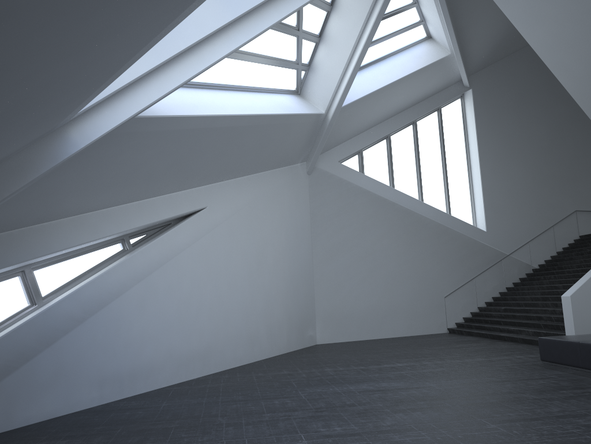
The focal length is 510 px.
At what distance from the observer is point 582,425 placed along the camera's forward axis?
5600 mm

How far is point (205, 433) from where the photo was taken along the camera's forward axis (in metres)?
6.04

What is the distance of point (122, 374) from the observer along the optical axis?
858 cm

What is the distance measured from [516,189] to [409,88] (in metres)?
6.72

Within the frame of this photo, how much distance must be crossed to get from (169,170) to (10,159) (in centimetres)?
379

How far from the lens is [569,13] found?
11140 millimetres

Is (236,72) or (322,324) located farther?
(322,324)

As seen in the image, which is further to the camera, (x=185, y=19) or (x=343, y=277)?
(x=343, y=277)

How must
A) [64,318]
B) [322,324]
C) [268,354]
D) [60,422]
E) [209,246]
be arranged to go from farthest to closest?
[322,324]
[268,354]
[209,246]
[64,318]
[60,422]

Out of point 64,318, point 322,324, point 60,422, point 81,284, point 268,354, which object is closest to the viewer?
point 60,422

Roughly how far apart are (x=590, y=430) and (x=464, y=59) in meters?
16.6

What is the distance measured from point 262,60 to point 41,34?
10.7 m

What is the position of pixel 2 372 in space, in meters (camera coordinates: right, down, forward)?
(-3.82, 1.96, 6.67)

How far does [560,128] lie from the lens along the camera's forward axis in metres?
22.6

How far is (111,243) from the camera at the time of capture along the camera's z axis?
9.67 m

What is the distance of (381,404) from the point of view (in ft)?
23.5

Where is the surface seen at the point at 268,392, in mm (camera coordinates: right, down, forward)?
(-445, 2816, 8479)

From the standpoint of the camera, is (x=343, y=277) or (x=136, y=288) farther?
(x=343, y=277)

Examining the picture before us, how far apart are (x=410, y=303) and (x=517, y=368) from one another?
8392 mm

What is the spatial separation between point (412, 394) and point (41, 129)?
619 centimetres

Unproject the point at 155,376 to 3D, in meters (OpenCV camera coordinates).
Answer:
(-2.55, 2.81, 9.31)

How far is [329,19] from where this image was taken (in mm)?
13815

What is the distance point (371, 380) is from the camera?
9125mm
